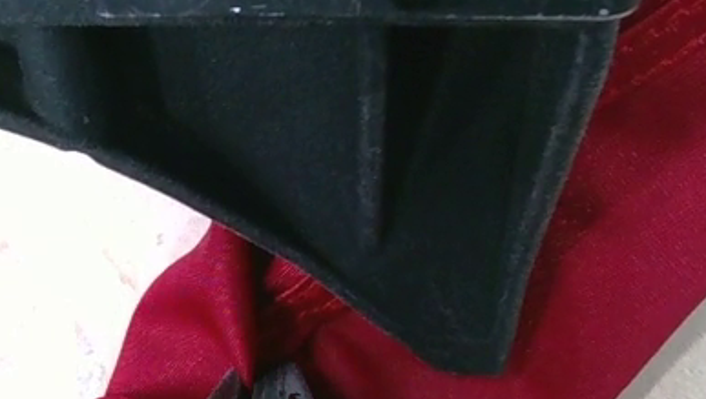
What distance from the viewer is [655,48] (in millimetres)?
132

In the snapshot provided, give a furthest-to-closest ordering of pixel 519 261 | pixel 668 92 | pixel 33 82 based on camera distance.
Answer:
pixel 668 92, pixel 519 261, pixel 33 82

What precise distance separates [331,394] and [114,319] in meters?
0.067

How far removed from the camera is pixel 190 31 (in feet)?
0.291

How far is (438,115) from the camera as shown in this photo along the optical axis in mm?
95

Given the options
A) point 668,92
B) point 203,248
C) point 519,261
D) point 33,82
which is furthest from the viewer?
point 203,248

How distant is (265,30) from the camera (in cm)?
8.7

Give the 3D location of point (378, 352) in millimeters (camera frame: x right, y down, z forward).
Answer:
(5, 30, 152)

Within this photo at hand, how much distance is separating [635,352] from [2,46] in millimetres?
112

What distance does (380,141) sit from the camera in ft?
0.313

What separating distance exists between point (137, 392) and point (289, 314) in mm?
40

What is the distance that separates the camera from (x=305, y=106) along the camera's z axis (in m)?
0.093

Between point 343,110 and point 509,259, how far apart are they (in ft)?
0.107

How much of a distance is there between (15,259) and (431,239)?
13.8cm

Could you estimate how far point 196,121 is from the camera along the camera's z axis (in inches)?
3.79

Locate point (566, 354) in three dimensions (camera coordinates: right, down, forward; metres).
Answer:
(0.038, 0.028, 0.142)

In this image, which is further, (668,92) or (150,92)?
(668,92)

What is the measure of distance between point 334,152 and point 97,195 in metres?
0.110

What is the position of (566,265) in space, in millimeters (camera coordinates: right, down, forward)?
(37, 12, 140)

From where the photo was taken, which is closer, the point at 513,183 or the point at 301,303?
the point at 513,183

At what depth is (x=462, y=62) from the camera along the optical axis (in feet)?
0.297

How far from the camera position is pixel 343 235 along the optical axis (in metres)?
0.107

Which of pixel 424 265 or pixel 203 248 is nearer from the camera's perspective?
pixel 424 265
